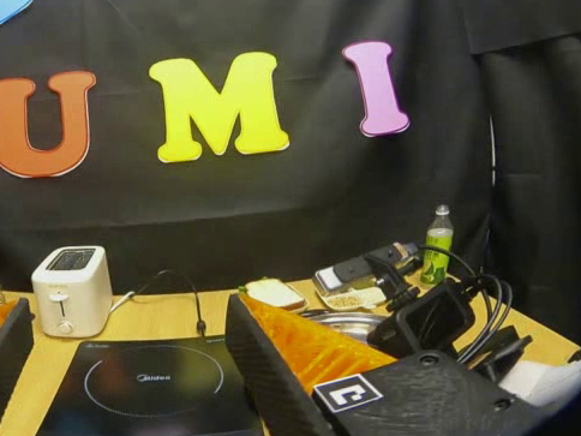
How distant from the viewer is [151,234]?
884 millimetres

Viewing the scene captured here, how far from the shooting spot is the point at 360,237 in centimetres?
107.9

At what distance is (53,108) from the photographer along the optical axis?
742 millimetres

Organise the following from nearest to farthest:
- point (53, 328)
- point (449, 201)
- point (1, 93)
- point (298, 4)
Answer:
point (53, 328)
point (1, 93)
point (298, 4)
point (449, 201)

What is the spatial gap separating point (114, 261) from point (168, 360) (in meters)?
0.44

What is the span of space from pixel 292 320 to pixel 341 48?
1.00 m

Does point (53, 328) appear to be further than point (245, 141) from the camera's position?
No

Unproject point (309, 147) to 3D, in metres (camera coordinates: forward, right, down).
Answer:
(0.980, 0.052, -0.201)

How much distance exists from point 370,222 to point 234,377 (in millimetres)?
686

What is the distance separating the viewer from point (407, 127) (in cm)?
104.5

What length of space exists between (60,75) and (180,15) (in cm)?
36.0

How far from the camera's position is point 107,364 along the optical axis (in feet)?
1.61

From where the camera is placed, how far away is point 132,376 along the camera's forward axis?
47.3cm

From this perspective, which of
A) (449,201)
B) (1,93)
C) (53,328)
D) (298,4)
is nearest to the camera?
(53,328)

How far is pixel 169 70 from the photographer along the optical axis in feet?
2.75

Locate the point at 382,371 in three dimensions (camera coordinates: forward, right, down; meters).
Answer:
(0.092, 0.028, 0.046)

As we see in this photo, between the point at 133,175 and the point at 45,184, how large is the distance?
0.725ft

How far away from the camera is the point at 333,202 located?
1024mm

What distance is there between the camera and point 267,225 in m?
0.98

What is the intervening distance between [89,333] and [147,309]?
0.575 feet

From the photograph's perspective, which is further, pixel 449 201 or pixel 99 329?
pixel 449 201

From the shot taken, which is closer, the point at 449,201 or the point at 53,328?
the point at 53,328

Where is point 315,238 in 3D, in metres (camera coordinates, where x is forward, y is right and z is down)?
(1.031, 0.068, 0.062)
